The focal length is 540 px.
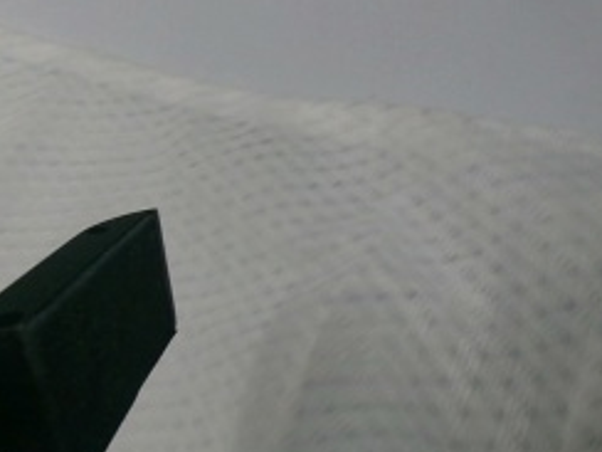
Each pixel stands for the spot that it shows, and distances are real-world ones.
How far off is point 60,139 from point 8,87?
4.1 cm

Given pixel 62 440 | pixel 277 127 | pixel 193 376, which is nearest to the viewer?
pixel 62 440

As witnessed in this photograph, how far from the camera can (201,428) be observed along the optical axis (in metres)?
0.154

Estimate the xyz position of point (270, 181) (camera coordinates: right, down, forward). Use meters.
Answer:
(-0.010, -0.016, 0.195)

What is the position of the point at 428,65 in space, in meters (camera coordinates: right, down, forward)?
(0.053, -0.066, 0.218)

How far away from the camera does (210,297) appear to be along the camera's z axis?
0.573 feet

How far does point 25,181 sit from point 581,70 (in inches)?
8.49

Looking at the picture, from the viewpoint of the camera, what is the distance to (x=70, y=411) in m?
0.076

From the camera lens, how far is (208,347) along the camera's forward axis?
0.167 m

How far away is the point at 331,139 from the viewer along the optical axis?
0.667ft

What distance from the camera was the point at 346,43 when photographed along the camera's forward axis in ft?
0.758

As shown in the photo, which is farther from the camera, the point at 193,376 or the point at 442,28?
the point at 442,28

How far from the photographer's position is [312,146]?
0.202 m

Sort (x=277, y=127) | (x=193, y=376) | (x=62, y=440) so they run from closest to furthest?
(x=62, y=440) → (x=193, y=376) → (x=277, y=127)

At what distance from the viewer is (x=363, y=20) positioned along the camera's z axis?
237 millimetres

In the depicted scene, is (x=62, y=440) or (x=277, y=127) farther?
(x=277, y=127)

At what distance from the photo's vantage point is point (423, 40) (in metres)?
0.226

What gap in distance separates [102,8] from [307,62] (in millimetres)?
102

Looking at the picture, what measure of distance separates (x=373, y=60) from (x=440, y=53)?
0.028m

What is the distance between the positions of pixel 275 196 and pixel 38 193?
87mm

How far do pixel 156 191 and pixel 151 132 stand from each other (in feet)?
0.090

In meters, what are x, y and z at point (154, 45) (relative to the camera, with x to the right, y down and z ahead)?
(-0.062, -0.077, 0.241)
